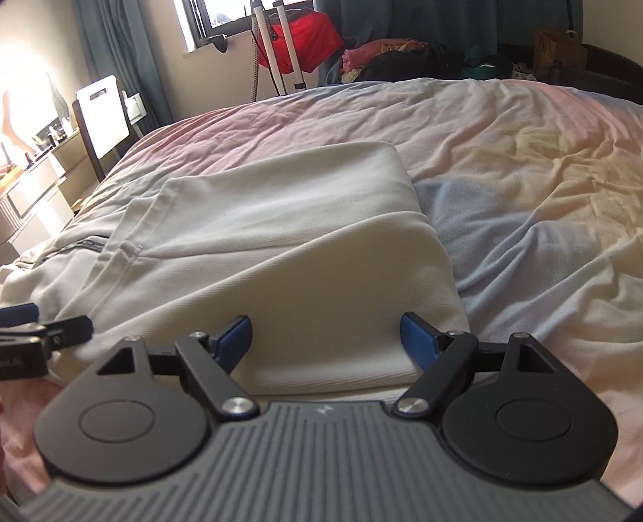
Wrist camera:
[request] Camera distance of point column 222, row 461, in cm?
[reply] approx. 4.0 centimetres
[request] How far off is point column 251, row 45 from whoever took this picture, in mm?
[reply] approx. 1320 millimetres
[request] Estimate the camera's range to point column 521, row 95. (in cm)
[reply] approx. 41.8 centimetres
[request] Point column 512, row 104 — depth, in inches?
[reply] approx. 15.9 inches
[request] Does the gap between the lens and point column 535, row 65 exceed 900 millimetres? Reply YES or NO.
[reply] YES
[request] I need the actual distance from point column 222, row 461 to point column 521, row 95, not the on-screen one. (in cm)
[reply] approx. 62.7 centimetres
